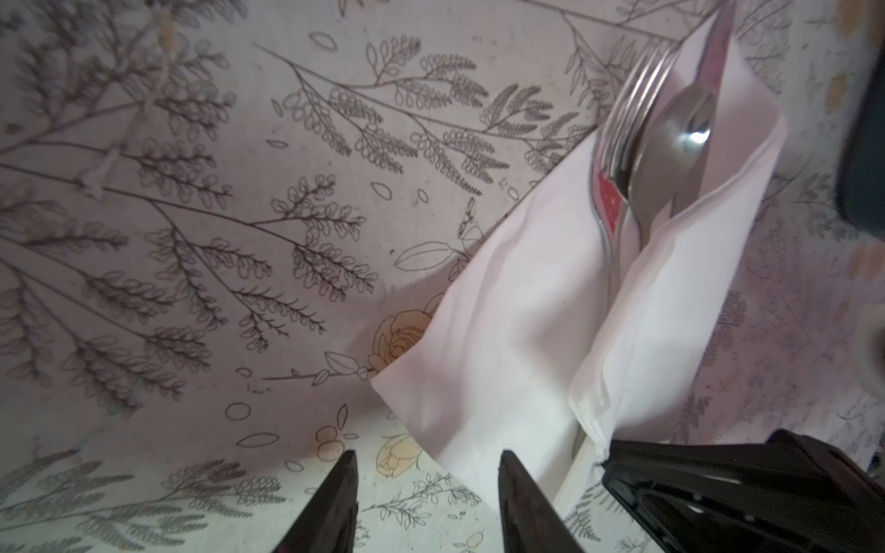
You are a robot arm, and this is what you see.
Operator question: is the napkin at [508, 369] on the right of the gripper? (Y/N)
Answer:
Y
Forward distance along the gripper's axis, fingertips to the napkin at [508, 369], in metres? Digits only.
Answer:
0.036
